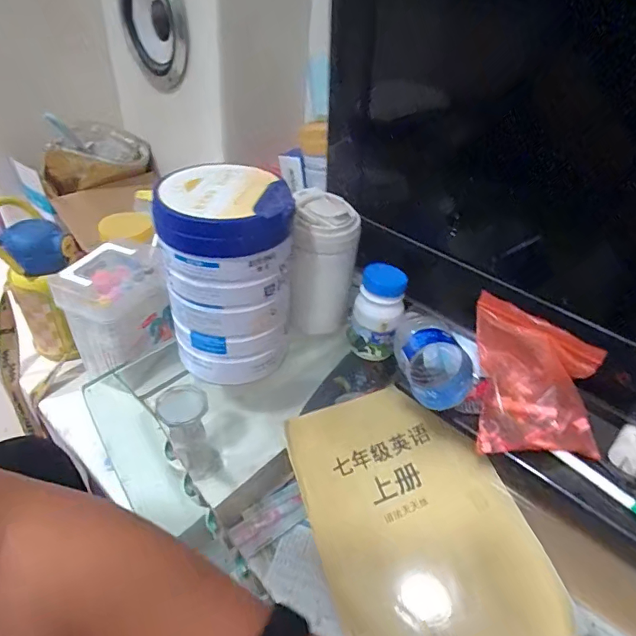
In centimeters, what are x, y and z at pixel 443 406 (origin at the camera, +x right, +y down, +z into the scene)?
(11.5, 8.1, 43.0)

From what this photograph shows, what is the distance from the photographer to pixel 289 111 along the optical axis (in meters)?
1.086

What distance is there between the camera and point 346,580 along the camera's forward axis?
1.601 ft

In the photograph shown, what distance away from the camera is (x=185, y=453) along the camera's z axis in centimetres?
51.9

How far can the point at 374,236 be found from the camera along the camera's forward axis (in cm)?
54.1

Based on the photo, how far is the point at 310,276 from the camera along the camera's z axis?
0.509 meters

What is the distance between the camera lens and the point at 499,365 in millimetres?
456

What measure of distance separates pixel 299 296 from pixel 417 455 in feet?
0.751

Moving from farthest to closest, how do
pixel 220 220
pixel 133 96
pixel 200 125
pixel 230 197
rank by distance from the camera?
pixel 200 125 > pixel 133 96 > pixel 230 197 > pixel 220 220

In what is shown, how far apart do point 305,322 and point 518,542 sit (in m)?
0.318

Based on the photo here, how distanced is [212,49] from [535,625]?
34.01 inches

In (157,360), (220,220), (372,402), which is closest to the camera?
(220,220)

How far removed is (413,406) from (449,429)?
4.9cm

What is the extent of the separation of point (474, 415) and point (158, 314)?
401 millimetres

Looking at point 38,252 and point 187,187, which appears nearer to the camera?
point 187,187

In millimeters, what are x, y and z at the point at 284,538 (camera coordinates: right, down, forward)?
(-39, 259, 548)

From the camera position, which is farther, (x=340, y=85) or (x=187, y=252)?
(x=340, y=85)

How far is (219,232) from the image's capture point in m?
0.385

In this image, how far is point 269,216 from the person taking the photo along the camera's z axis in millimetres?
406

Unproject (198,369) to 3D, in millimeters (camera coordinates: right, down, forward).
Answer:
(-129, 55, 503)

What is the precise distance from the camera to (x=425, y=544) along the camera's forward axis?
1.615ft

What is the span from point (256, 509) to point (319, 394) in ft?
0.515
